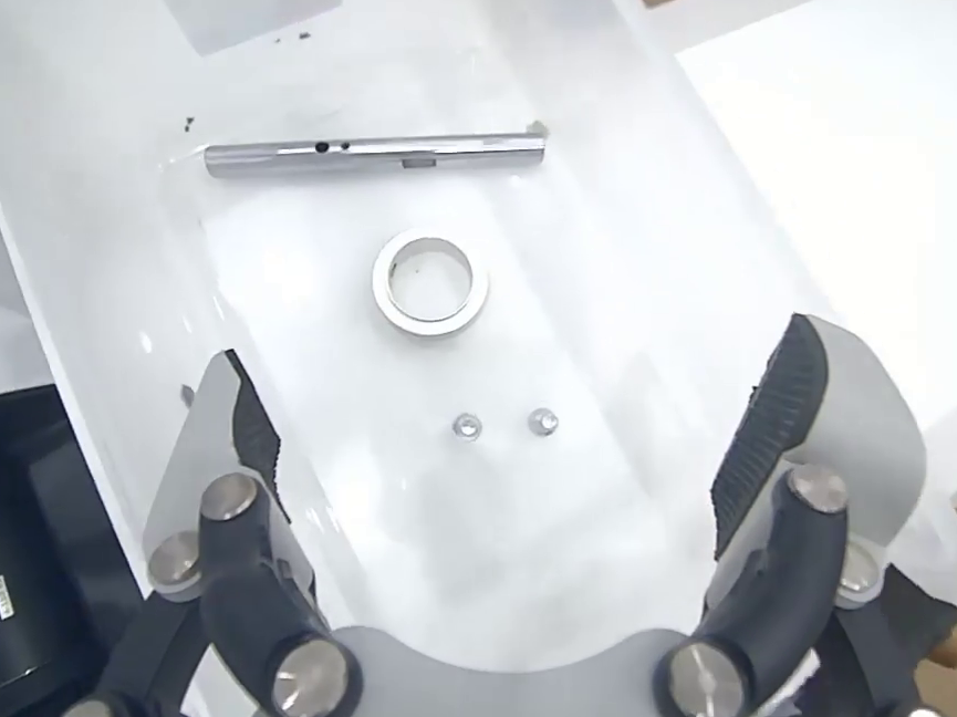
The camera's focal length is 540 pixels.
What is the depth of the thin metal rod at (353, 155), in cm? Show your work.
Physical span ≈ 15.5 cm
Endpoints: (205, 165), (544, 143)
Span in the image = sqrt((544 - 205)^2 + (165 - 143)^2) = 340 px
Distance = focal length * physical span / span in the image = 540 * 15.5 / 340 = 24.6 cm
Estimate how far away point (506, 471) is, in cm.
23.1
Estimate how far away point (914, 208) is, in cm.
29.5
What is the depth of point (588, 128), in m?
0.263
